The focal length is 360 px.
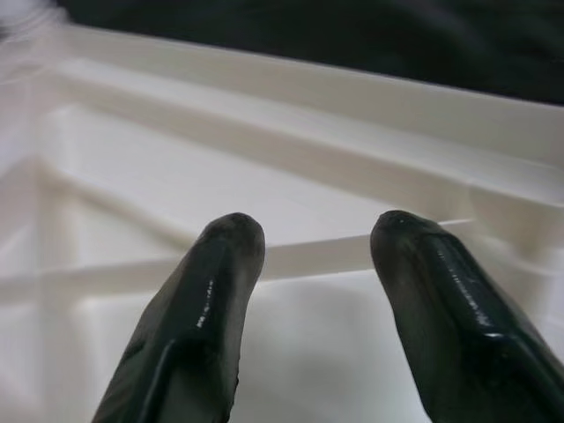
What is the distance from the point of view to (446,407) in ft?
0.206

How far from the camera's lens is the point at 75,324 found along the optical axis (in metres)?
0.154

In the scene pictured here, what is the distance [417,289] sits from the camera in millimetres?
69

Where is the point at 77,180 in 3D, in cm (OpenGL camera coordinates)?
(-12.4, 1.8, -21.1)

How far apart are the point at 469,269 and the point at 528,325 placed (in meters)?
0.012

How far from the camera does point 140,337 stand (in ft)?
0.200

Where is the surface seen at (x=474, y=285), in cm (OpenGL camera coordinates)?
(3.2, -1.3, -6.1)

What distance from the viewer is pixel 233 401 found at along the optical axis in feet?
0.236

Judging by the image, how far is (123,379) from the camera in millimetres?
58

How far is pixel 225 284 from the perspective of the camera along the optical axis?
0.066 m

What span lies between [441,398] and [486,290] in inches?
0.83

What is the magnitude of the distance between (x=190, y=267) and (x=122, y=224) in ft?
0.437

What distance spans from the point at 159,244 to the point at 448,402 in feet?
0.473

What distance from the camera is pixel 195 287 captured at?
0.208ft

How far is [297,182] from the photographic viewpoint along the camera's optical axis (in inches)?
6.90

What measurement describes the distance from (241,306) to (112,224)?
13.9 centimetres

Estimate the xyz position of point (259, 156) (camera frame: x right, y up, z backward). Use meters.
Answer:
(-0.015, 0.029, -0.191)

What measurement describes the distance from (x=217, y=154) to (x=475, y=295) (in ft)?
0.536
